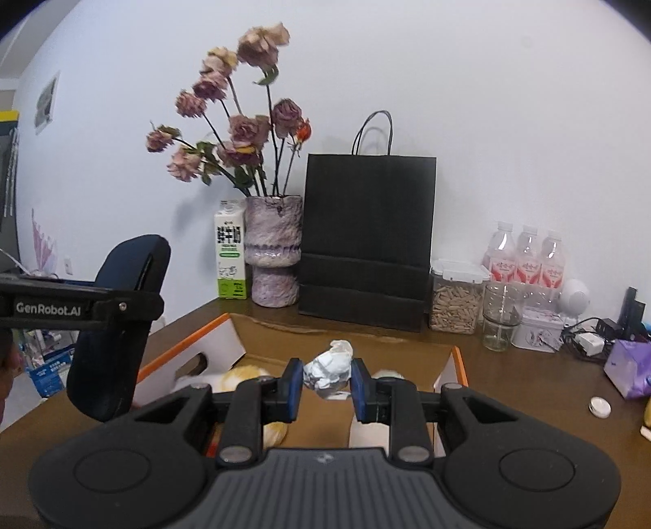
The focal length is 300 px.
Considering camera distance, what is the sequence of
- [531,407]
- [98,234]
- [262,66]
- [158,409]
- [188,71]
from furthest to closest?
[98,234]
[188,71]
[262,66]
[531,407]
[158,409]

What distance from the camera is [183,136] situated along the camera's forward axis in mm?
727

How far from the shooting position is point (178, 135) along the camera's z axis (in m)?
0.55

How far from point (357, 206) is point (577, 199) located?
1.654ft

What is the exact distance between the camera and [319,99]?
59.4 centimetres

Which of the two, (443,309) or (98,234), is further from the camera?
(98,234)

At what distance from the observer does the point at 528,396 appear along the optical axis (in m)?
0.35

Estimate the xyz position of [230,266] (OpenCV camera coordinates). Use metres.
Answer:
(-0.223, -0.063, 0.679)

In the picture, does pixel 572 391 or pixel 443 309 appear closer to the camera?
pixel 572 391

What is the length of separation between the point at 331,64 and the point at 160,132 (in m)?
0.42

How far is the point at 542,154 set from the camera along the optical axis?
475mm

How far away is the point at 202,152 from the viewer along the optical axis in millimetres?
545

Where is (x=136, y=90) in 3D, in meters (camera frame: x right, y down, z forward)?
(-0.673, -0.716, 0.727)

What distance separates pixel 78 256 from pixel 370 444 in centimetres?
150.3

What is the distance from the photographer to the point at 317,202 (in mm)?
565

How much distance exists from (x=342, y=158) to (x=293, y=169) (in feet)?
0.57

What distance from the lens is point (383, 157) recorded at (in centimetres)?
50.4

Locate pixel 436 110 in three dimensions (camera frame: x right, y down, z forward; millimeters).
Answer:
(233, -388, 526)

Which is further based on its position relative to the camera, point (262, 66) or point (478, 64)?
point (478, 64)

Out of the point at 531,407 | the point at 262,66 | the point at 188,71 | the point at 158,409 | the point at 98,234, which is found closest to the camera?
the point at 158,409

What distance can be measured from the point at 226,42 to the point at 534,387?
41.91 inches

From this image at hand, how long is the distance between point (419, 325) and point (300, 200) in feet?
1.14

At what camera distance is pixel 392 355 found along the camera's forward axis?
15.06 inches
